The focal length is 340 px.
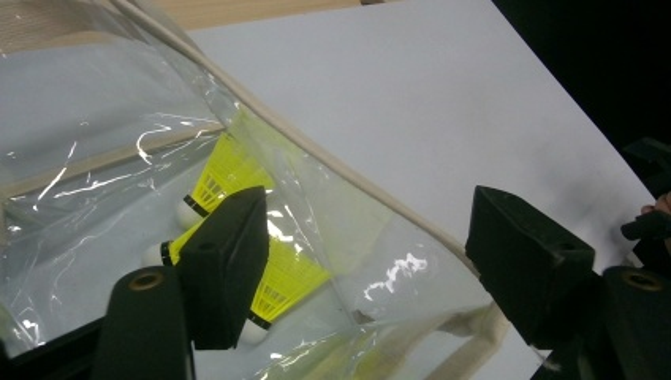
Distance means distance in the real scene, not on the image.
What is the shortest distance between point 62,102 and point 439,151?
1.292 feet

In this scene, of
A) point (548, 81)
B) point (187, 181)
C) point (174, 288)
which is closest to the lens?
point (174, 288)

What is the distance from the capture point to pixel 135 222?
0.920ft

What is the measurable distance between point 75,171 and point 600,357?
1.121 feet

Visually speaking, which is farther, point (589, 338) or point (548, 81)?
point (548, 81)

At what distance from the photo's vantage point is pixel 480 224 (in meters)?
0.096

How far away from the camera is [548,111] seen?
554mm

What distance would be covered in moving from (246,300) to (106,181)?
268 millimetres

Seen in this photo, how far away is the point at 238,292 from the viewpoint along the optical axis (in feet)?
0.246

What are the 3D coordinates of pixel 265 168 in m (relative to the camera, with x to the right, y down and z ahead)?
(-0.069, -0.021, 0.334)

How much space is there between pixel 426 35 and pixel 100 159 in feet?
1.514

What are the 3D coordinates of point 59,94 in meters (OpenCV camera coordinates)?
(-0.242, -0.084, 0.297)

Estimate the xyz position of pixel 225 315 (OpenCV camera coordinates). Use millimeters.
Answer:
(-22, 25, 69)

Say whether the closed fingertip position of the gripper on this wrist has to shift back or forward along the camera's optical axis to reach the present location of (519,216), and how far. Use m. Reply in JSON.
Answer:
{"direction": "back", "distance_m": 0.029}

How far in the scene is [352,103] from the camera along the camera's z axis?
41.4 centimetres

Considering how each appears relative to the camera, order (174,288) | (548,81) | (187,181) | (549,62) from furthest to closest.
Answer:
(549,62) → (548,81) → (187,181) → (174,288)

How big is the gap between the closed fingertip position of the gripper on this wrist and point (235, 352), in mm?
216

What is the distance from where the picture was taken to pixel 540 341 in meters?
0.072

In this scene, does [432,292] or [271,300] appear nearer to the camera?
[271,300]

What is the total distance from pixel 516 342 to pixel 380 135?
0.888 feet

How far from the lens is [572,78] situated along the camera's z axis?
2.323ft

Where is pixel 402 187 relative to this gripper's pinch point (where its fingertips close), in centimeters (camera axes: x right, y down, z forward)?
(6.6, -1.1, 27.7)

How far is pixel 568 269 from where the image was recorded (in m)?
0.067

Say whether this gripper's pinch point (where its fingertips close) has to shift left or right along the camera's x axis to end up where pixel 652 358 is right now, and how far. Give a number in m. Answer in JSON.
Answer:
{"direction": "right", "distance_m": 0.035}

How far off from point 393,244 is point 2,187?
33.0cm

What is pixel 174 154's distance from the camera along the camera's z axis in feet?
1.022
